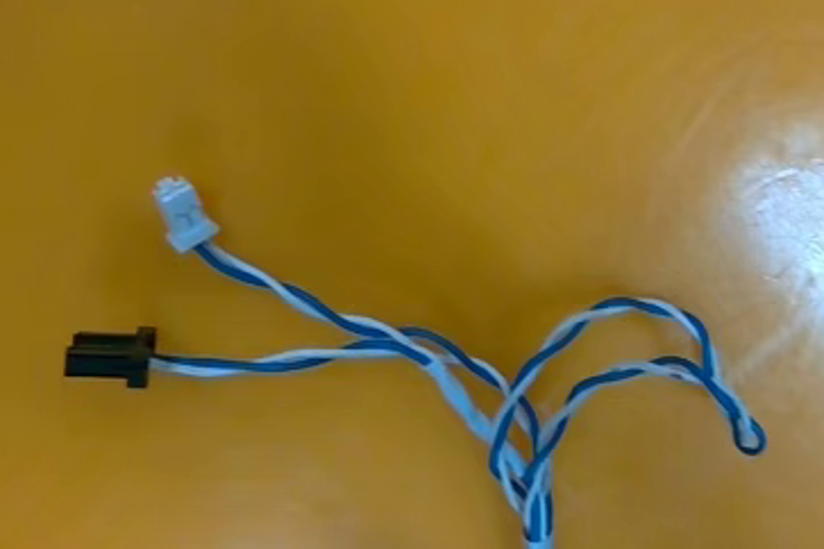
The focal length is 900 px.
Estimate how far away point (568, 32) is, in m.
0.122
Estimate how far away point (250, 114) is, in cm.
12.1
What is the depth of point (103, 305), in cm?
12.5
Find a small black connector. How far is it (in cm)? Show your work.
Position in the image: (87, 352)
Edges: (66, 357), (153, 357)
Size in pixels = 153 − 66 = 87 px
Physical size ≈ 1.1 cm
Depth = focal length × physical size / size in pixels = 900 × 1.1 / 87 = 11.4 cm
